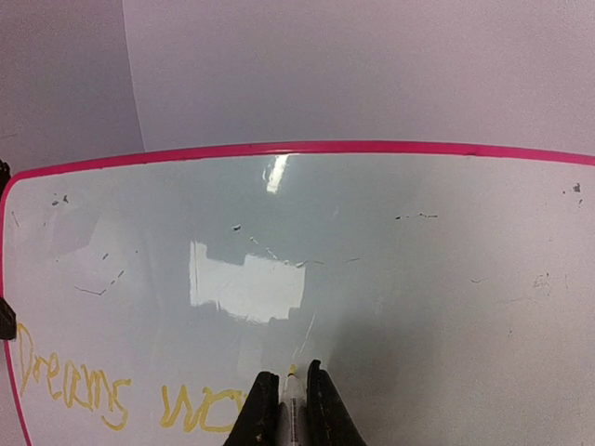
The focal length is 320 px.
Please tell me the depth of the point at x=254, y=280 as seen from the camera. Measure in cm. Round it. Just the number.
14
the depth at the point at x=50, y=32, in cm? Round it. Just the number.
46
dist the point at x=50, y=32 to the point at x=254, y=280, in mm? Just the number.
725
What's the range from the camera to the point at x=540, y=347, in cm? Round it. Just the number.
13
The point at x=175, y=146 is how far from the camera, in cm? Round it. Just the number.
75
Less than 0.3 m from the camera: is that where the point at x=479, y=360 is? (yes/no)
yes
